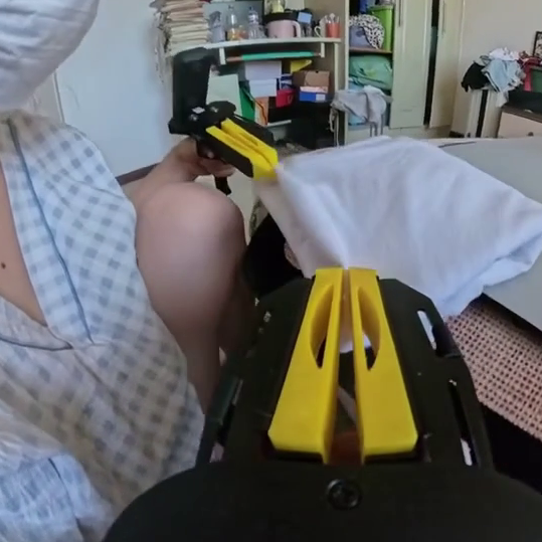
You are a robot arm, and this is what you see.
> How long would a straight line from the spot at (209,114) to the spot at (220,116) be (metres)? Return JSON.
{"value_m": 0.014}
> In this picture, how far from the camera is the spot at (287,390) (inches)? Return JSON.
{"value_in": 2.8}
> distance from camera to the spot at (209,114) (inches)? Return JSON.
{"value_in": 12.5}
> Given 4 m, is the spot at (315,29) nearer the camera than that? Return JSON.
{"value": true}
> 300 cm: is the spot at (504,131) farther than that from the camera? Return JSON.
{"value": false}
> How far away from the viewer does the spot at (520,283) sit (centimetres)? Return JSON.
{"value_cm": 16.5}
